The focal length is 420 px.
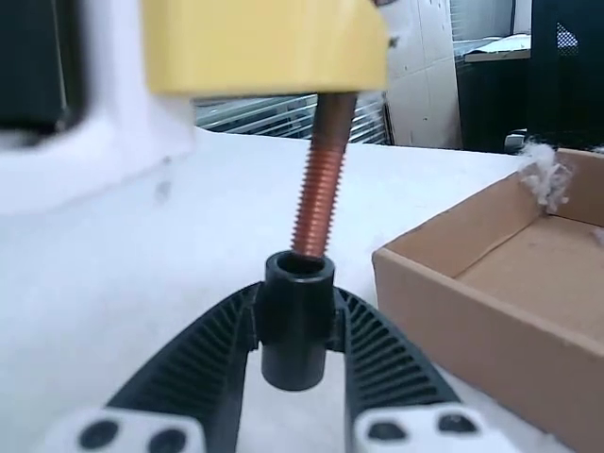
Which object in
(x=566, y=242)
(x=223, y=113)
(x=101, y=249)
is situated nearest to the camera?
(x=566, y=242)

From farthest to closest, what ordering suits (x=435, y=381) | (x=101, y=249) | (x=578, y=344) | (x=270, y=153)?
1. (x=270, y=153)
2. (x=101, y=249)
3. (x=578, y=344)
4. (x=435, y=381)

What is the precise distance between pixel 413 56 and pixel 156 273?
901 millimetres

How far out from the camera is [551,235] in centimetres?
22.0

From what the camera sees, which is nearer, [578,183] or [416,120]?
[578,183]

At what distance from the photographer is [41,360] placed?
0.678 ft

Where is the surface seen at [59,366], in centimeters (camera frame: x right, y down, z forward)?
(-11.9, 6.6, 20.1)

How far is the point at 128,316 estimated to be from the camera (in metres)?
0.23

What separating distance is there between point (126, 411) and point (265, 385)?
10.8 cm

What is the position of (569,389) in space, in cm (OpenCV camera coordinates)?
(7.2, 4.5, 11.9)

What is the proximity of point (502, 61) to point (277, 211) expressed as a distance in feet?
3.47

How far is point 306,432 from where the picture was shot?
0.15m

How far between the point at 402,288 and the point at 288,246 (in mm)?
134

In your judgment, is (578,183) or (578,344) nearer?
(578,344)

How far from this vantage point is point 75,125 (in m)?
0.05

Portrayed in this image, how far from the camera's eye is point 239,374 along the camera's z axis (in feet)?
0.32

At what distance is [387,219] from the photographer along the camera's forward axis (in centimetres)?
29.0

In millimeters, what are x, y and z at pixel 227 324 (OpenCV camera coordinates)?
(-21, 24, 105)

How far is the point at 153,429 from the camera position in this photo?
6.9 centimetres

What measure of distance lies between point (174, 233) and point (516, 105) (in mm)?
1116

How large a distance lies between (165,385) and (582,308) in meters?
0.17

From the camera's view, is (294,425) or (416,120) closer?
(294,425)

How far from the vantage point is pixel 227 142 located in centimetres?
57.7
